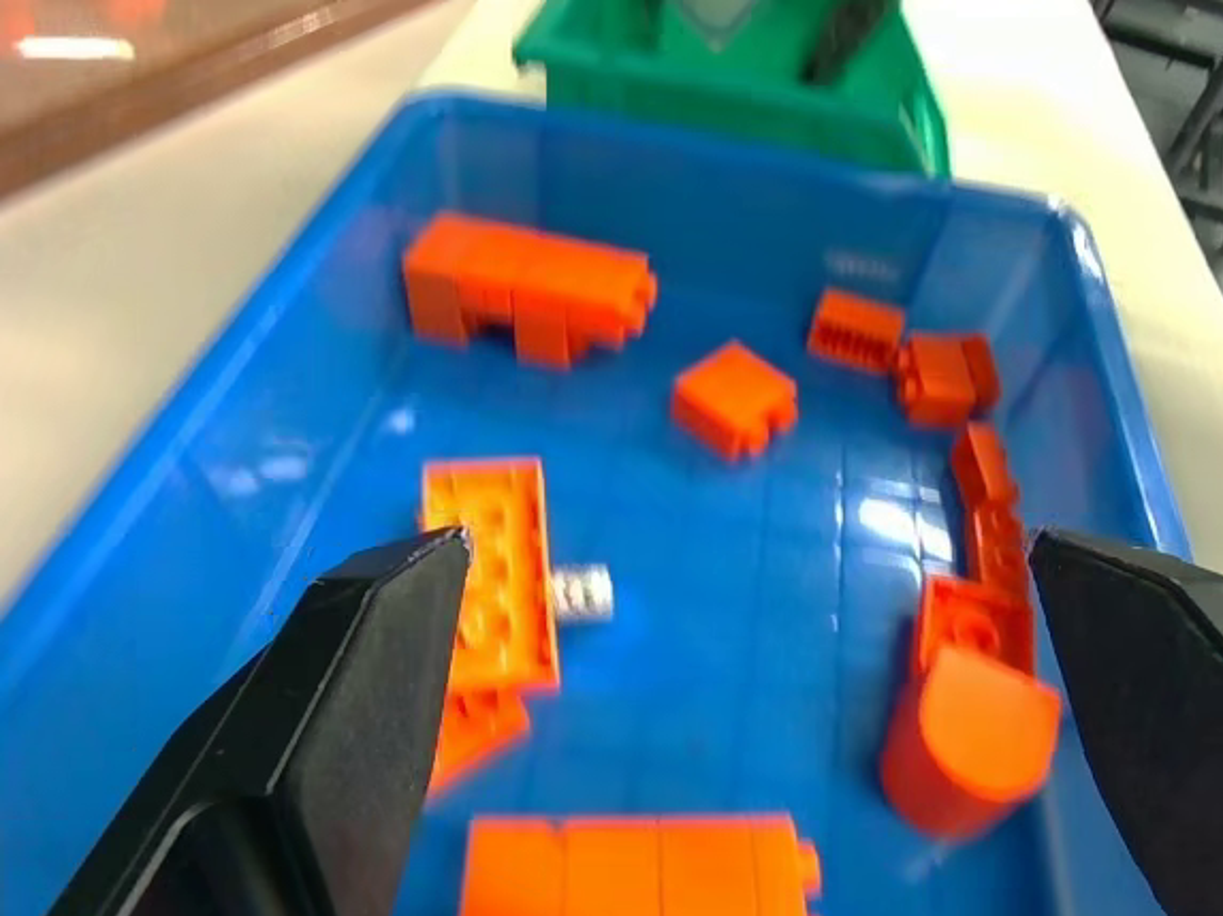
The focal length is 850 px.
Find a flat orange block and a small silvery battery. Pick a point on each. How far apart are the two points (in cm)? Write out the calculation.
Flat orange block: at (489, 573), depth: about 20.2 cm
Small silvery battery: at (579, 592), depth: about 21.3 cm
Difference in the image plane: about 2.1 cm
Depth difference = 21.3 - 20.2 = 1.1 cm
Straight-line distance = sqrt(difference in the image plane^2 + depth difference^2) = sqrt(2.1^2 + 1.1^2) = 2.4 cm
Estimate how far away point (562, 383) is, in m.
0.275
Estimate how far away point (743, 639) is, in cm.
22.4
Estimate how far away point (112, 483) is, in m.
0.164
